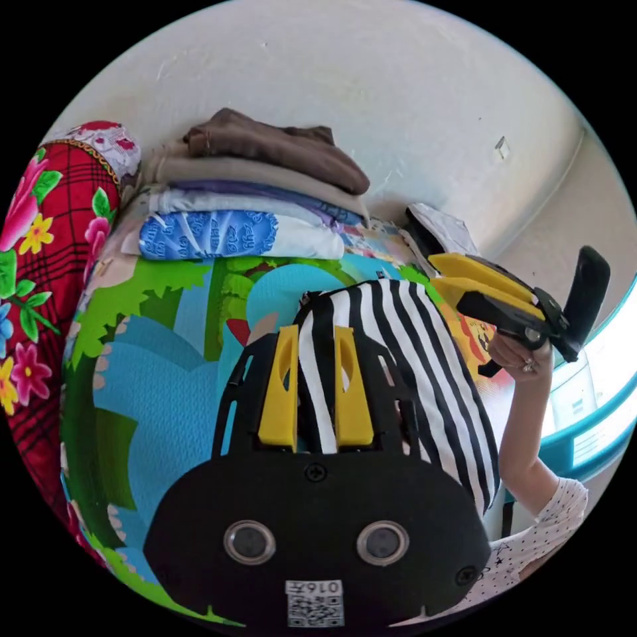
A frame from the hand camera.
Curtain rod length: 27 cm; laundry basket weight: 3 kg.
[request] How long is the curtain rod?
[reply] 27 cm
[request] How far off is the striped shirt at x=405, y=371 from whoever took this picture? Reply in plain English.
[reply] The striped shirt at x=405, y=371 sits about 12.0 inches away.
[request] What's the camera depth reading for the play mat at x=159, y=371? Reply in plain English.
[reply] It's about 6.9 inches away.
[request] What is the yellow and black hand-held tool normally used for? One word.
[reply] Gripping
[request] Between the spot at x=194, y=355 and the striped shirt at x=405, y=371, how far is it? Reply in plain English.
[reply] It comes to 13.0 inches.
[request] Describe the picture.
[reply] A fisheye view shows a black and yellow gripper over a black and white striped garment on a colourful cartoon mat, with a stack of folded clothes by the wall, a red floral cloth on the left and a person holding another gripper on the right.
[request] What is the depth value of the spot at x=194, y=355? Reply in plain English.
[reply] Depth: 8.1 inches.
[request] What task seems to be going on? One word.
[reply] Folding
